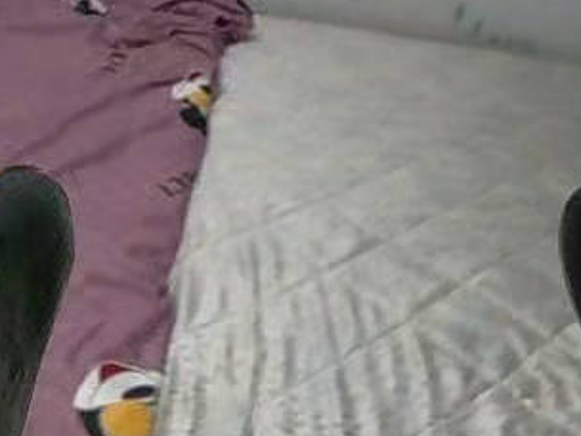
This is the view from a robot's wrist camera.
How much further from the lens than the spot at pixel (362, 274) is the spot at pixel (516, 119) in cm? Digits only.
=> 37
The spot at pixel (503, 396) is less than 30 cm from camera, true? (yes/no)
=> No.
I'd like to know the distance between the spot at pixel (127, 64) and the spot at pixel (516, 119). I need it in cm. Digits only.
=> 56
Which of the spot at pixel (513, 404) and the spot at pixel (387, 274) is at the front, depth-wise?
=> spot at pixel (513, 404)
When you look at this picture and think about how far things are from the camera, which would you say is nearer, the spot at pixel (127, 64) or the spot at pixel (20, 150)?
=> spot at pixel (20, 150)
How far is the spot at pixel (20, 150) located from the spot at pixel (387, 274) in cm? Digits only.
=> 40
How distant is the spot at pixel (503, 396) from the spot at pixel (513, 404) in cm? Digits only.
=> 1
